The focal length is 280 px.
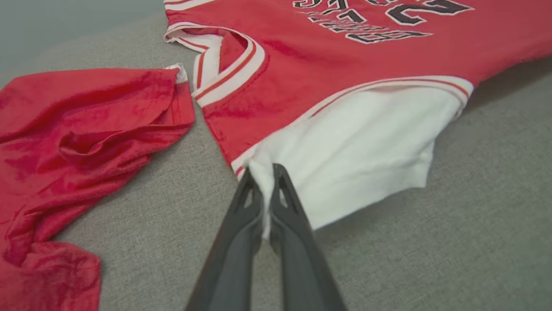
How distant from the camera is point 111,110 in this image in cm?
22.1

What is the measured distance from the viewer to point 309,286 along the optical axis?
0.203 feet

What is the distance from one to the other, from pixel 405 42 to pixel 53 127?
30.8cm

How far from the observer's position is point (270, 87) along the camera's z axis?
0.24 meters

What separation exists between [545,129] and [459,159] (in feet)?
0.27

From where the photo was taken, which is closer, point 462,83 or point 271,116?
point 462,83

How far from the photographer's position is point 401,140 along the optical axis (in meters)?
0.14

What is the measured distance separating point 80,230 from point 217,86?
6.00 inches

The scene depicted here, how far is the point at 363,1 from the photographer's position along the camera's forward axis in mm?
313

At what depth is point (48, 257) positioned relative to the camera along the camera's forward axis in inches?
5.52

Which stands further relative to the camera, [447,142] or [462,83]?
[447,142]

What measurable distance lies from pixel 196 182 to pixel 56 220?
0.10 meters

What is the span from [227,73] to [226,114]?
4.4 cm

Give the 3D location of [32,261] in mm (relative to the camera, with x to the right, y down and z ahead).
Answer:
(-130, 57, 135)

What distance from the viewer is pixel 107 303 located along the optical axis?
156mm

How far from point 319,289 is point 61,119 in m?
0.24

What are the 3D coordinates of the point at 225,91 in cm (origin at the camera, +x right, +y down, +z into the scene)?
(-4.3, -5.5, 23.8)

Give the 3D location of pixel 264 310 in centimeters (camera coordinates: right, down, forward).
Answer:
(-0.6, 8.8, 15.5)

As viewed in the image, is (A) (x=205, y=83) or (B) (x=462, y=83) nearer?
(B) (x=462, y=83)

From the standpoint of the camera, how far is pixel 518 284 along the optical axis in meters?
0.17

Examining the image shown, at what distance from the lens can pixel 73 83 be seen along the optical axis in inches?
8.51

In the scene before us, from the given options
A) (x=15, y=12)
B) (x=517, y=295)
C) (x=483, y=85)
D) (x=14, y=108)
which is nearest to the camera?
(x=517, y=295)

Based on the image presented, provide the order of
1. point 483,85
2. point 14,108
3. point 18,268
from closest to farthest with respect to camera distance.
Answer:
1. point 18,268
2. point 14,108
3. point 483,85
